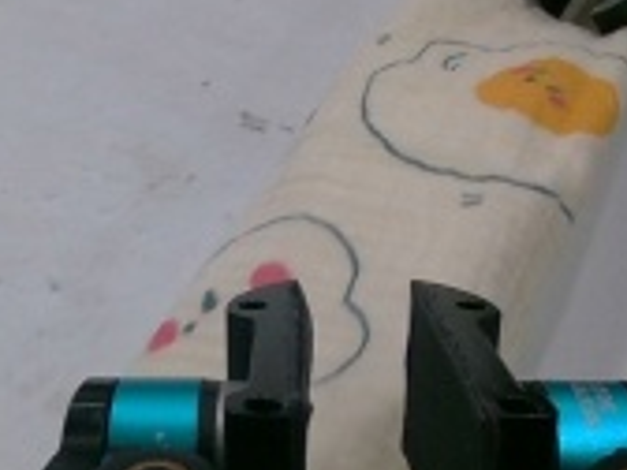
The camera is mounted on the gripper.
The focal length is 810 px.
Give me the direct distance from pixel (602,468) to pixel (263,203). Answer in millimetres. Around 136 millimetres, point to point.
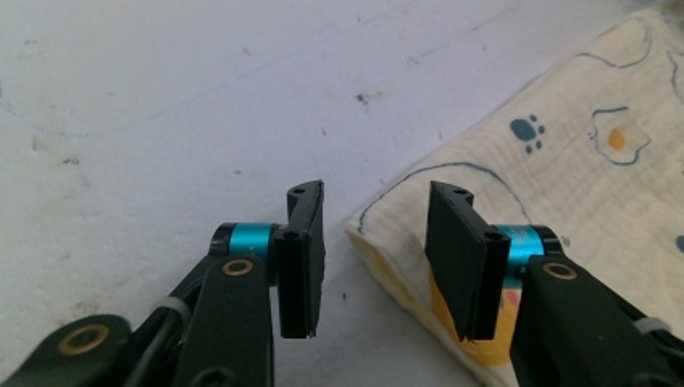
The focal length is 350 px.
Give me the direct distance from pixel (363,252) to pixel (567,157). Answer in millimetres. Around 107 millimetres, point to point.
